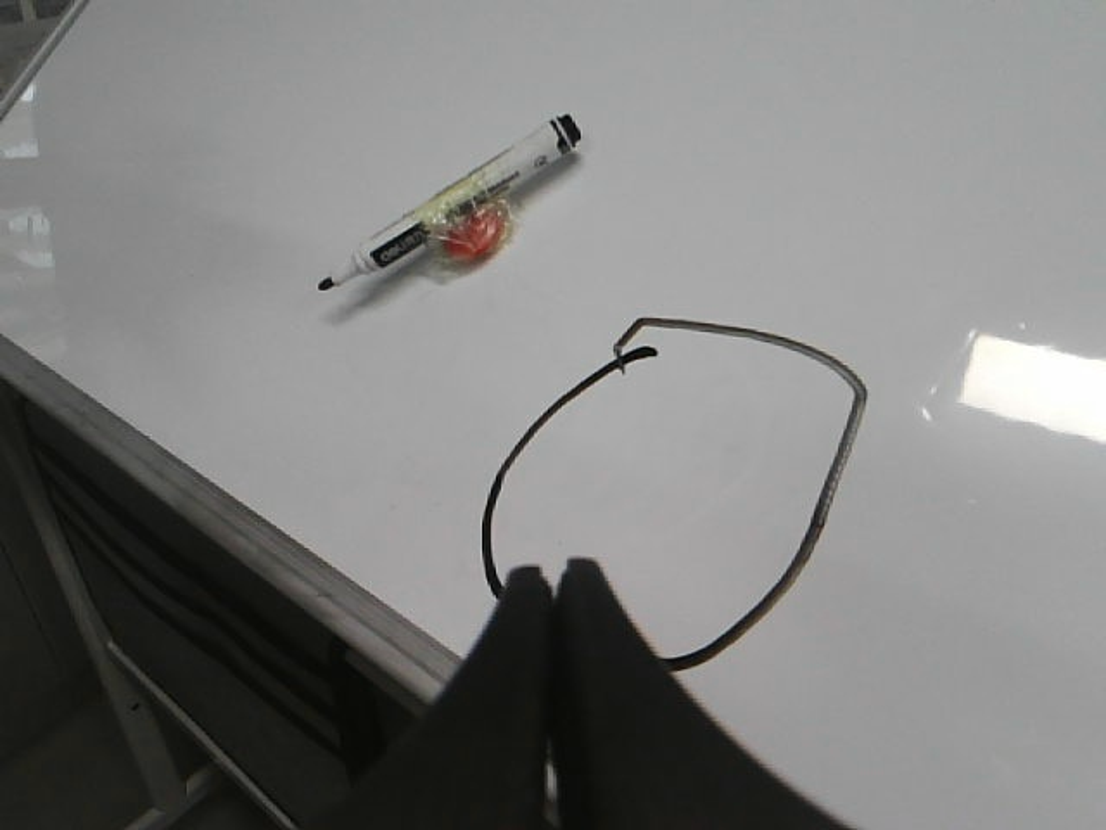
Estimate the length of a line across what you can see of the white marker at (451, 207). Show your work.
Real span ≈ 13.2 cm
Edges: (337, 284), (576, 125)
Apparent span = √((576 − 337)² + (284 − 125)²) = 287 px
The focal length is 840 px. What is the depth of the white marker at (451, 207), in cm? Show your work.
Depth = focal length × real span ÷ apparent span = 840 × 13.2 ÷ 287 = 38.6 cm
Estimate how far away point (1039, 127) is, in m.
0.31
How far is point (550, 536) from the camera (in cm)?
32.1
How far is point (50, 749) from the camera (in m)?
1.22
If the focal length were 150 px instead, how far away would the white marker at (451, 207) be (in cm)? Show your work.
Depth = focal length × real span ÷ apparent span = 150 × 13.2 ÷ 287 = 6.9 cm
